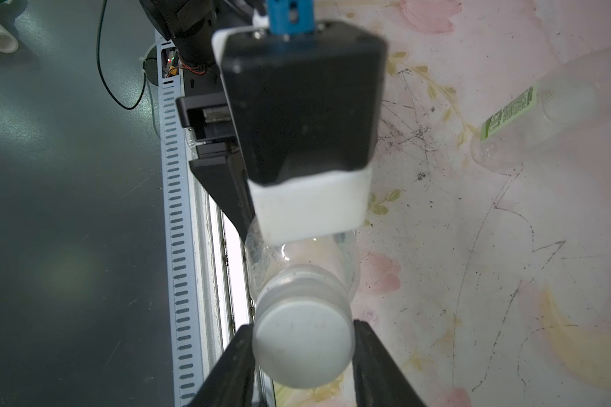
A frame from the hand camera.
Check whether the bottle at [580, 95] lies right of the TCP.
yes
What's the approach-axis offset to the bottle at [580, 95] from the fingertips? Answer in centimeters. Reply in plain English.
To be level with the bottle at [580, 95], the gripper must still advance 18 cm.
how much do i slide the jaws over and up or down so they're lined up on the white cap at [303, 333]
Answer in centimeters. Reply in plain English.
To center the white cap at [303, 333] on the tool axis, the gripper moves 0 cm to the right and 1 cm up.
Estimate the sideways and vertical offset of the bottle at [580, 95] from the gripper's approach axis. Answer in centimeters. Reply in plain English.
The alignment correction needed for the bottle at [580, 95] in the gripper's frame is 26 cm to the right and 7 cm up.
